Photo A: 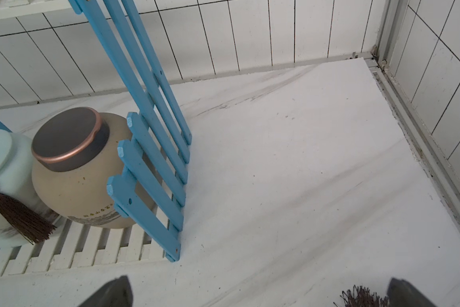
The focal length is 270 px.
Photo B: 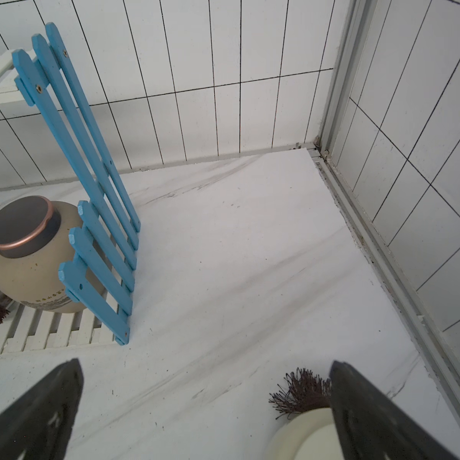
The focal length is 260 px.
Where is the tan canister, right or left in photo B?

left

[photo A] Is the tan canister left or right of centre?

left

